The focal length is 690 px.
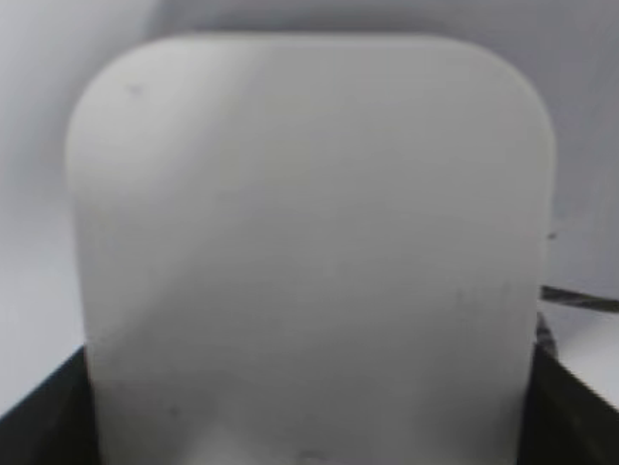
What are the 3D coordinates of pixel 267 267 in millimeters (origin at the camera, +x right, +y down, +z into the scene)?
(-6, 5, 94)

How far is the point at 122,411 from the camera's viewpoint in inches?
3.90

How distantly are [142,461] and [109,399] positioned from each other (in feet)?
0.04

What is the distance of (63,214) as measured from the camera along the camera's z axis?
0.479 feet

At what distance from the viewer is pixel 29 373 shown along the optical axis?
0.17 m

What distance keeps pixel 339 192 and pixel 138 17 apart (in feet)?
0.20

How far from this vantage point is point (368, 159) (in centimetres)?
9.1

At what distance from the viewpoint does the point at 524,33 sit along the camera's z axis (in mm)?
124

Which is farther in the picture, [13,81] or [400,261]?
[13,81]

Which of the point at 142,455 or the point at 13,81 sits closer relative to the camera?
the point at 142,455

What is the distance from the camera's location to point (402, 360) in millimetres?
99

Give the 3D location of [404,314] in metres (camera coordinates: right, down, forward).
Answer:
(0.013, 0.011, 0.097)

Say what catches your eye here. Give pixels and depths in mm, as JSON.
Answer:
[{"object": "eraser", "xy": [310, 298], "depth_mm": 96}]

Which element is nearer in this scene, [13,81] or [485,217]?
[485,217]

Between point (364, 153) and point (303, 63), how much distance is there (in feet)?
0.05

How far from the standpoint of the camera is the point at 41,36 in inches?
5.11

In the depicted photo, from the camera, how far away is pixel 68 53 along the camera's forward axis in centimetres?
13.1
